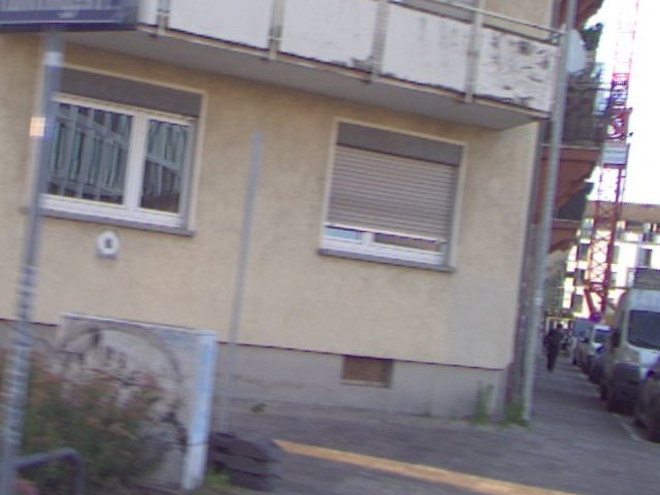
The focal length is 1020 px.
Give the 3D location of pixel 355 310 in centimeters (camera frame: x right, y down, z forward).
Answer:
(29, 79, 1339)

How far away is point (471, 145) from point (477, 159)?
0.20m

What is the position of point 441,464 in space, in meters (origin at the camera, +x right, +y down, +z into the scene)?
(1.03, 2.01, 10.07)

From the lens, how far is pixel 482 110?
43.5 feet

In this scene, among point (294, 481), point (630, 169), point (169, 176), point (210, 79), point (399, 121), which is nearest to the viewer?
point (294, 481)

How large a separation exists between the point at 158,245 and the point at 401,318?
3602 millimetres

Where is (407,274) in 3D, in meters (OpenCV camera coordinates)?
(0.97, 0.35, 13.82)

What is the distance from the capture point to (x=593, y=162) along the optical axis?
59.6 feet

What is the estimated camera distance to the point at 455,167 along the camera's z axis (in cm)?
1427

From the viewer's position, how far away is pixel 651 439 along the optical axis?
646 inches

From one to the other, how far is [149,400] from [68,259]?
15.5 ft

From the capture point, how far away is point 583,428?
16.7 metres

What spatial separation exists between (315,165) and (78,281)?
3.40 m

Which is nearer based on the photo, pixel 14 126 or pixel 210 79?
pixel 14 126

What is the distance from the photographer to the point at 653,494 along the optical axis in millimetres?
10546

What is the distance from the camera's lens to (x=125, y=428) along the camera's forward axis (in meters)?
6.51

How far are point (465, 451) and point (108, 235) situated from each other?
4.58 meters

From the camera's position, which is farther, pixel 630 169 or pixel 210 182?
pixel 630 169

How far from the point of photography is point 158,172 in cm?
1540

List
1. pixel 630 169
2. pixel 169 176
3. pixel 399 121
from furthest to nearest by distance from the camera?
pixel 630 169 → pixel 169 176 → pixel 399 121

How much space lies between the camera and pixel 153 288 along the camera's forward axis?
11892mm

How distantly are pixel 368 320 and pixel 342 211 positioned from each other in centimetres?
139

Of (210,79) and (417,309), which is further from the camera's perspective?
(417,309)
